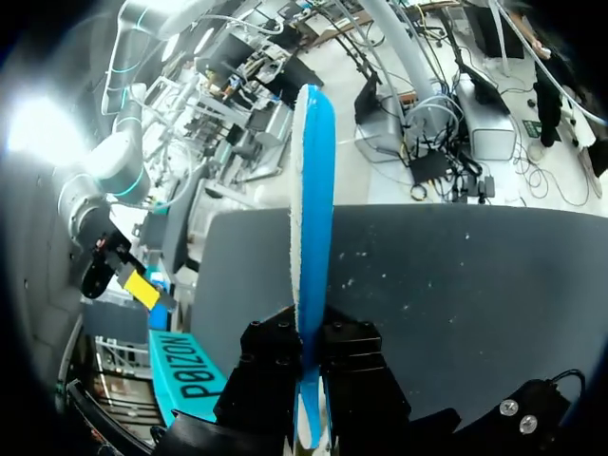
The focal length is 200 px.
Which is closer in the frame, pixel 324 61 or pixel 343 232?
pixel 343 232

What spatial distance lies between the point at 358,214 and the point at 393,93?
61.1cm

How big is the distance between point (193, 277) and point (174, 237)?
0.396 meters

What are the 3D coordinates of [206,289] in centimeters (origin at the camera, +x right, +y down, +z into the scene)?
(-30.2, 16.3, 51.8)

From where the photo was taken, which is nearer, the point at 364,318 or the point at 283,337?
the point at 283,337

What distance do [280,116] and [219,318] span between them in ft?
6.176

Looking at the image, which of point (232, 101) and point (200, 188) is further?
point (232, 101)

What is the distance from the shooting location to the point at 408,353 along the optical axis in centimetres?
16.4

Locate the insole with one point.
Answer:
[312,190]

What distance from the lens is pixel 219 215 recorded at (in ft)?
1.935

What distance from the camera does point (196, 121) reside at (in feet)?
9.996

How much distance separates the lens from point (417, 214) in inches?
8.04

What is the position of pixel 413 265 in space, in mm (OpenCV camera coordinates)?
(111, 34, 193)

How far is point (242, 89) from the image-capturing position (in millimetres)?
1737

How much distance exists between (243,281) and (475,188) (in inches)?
35.75

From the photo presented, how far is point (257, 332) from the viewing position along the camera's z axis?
3.15 inches

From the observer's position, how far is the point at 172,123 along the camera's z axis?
4.015 ft

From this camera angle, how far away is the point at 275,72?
4.764 ft
